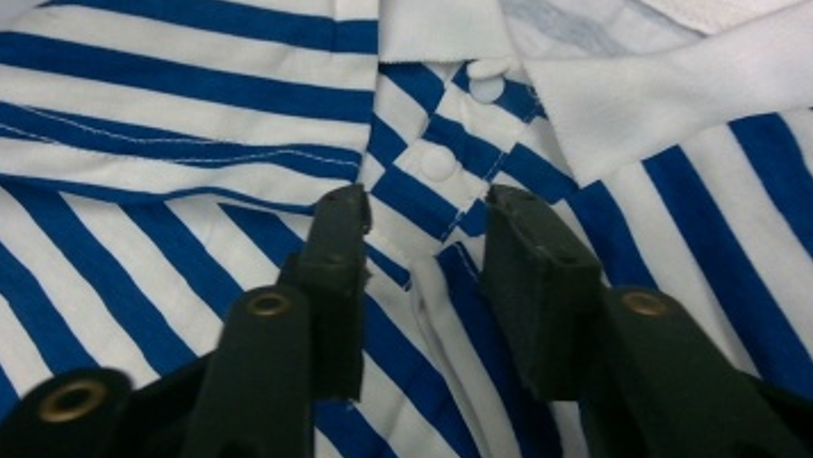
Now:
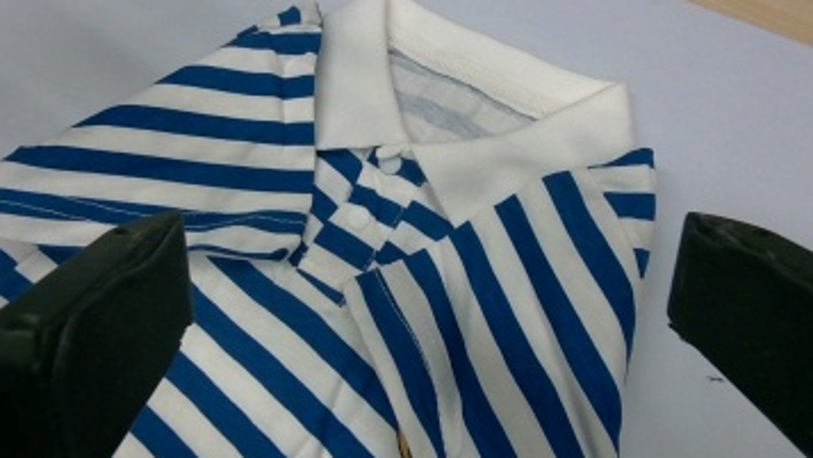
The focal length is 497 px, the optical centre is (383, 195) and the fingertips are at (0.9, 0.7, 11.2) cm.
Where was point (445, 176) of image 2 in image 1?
[572, 110]
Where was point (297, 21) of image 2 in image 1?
out of view
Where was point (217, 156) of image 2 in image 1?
[238, 62]
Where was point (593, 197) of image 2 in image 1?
out of view
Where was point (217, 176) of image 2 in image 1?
[237, 91]
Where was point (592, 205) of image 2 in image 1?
out of view
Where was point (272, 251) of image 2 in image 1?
[310, 203]
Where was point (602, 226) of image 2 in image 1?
out of view
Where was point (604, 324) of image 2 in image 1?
out of view
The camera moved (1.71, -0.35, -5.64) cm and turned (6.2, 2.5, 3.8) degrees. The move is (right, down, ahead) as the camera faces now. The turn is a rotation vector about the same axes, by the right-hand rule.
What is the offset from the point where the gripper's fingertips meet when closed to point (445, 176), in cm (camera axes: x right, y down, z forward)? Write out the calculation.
Same point in image 1: (572, 110)
Lens distortion: small
With the camera's turn undone = (572, 110) rotated by (-6.2, -2.5, -3.8) degrees = (541, 154)
Shift in x = 541 - 445 = 96 px
Pixels from centre = 541 - 383 = 158 px
Depth = (focal length * move right - pixels from centre * move ahead) / shift = (497 * 1.71 - 158 * (-5.64)) / 96 = (849.87 - (-891.12)) / 96 = 1740.99 / 96 = 18.1 cm
Right of the camera = (x - centre x) * depth / focal length = (445 - 383) * 18.1 / 497 = 2.3 cm
Down from the camera = (y - centre y) * depth / focal length = (176 - 195) * 18.1 / 497 = -0.7 cm
Offset = (right, down, depth) - fingertips = (2.3, -0.7, 18.1) - (0.9, 0.7, 11.2) = (1.4, -1.4, 6.9) cm
If I closed now, would that point be between the fingertips? no
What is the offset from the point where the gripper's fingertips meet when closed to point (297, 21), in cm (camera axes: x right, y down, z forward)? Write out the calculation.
Same point in image 1: out of view, so can't triangulate
Depth ≈ 20.0 cm
Right of the camera = (x - centre x) * depth / focal length = (297 - 383) * 20.0 / 497 = -3.5 cm
Down from the camera = (y - centre y) * depth / focal length = (21 - 195) * 20.0 / 497 = -7.0 cm
Offset = (right, down, depth) - fingertips = (-3.5, -7.0, 20.0) - (0.9, 0.7, 11.2) = (-4.4, -7.7, 8.8) cm
If I closed now, would that point be between the fingertips? no
